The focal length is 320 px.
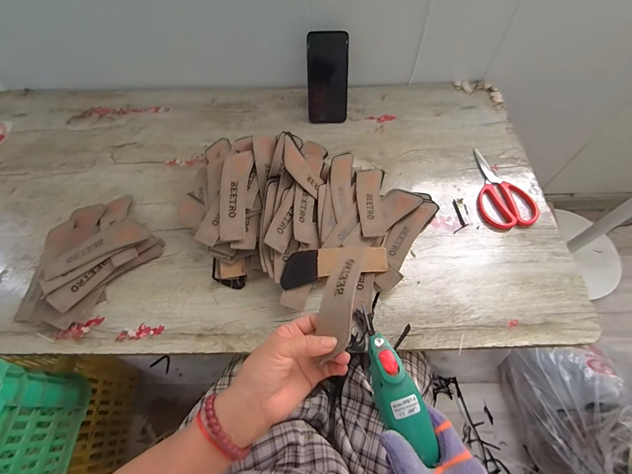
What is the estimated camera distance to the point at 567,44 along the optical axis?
0.758 metres

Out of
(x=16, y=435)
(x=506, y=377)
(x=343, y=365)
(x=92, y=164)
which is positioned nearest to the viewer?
(x=343, y=365)

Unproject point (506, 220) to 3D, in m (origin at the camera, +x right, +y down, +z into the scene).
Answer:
(0.339, -0.029, 0.563)

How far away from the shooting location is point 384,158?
0.646m

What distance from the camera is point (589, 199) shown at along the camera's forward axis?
1.162m

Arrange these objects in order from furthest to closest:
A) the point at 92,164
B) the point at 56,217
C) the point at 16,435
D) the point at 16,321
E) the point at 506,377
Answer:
1. the point at 506,377
2. the point at 92,164
3. the point at 56,217
4. the point at 16,321
5. the point at 16,435

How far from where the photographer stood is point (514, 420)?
34.58 inches

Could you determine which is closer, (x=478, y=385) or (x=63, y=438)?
(x=63, y=438)

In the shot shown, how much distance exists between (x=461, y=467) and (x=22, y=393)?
554 millimetres

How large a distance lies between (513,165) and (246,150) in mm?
528

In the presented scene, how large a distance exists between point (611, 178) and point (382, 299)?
104.8 cm

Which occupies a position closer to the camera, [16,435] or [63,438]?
[16,435]

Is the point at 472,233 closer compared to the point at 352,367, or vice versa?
the point at 352,367

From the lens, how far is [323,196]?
1.792 feet

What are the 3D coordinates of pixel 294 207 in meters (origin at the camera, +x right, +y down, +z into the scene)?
(-0.034, -0.047, 0.505)

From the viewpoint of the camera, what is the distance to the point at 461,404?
0.907 metres

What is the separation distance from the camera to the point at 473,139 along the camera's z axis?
669 mm

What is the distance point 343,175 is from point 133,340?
1.416 feet

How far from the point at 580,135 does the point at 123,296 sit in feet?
4.185

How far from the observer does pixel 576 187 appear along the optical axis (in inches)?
44.22

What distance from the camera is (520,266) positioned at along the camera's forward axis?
20.65 inches

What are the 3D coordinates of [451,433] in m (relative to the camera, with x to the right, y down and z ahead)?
(0.128, 0.185, 0.297)

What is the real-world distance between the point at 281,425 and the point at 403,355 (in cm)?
20.4
